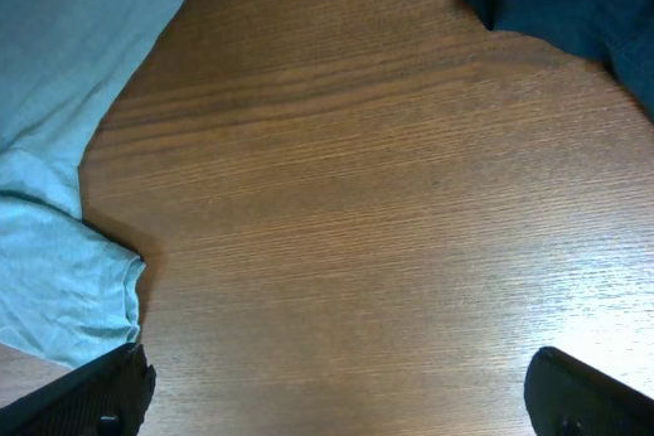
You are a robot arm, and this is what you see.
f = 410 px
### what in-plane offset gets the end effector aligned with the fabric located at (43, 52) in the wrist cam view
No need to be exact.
194 mm to the left and 59 mm up should do it.

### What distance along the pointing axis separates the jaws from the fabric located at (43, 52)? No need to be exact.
Roughly 212 mm ahead of the tips.

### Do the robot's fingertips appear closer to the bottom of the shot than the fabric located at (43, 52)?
Yes.

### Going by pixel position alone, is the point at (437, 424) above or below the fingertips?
The point at (437, 424) appears below the fingertips in the picture.

